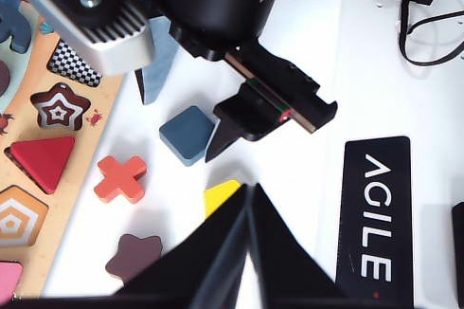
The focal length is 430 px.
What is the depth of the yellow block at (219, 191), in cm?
36.5
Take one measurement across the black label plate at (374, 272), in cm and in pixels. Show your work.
True size: about 8.3 cm
Edge pixels: (340, 223), (411, 222)
Apparent size = sqrt((411 - 340)^2 + (223 - 222)^2) = 71 px
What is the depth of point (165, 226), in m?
0.37
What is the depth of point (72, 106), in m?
0.39
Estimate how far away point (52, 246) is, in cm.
33.8
